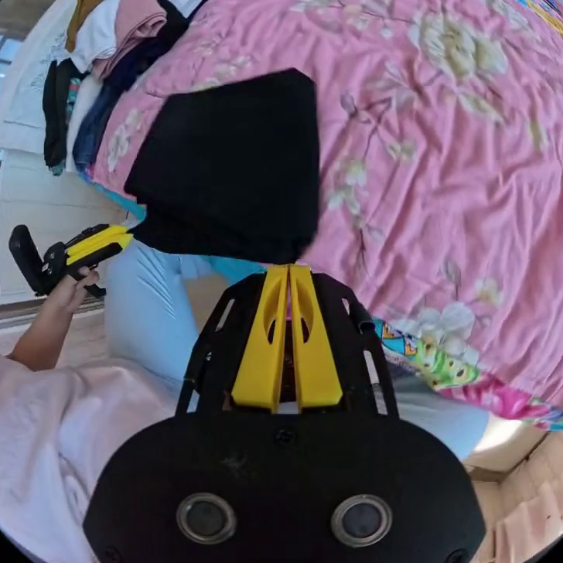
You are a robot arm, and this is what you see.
Question: Who's closer to the camera, the spot at (262, 225) or the spot at (128, 280)?
Answer: the spot at (262, 225)

Question: How far does the spot at (383, 205) lie from the point of view of this shot in centimetres?
Answer: 22.7 centimetres

Question: Please report the distance between the lens and the spot at (463, 378). Report lengths in centimetres.
Answer: 23.1 centimetres

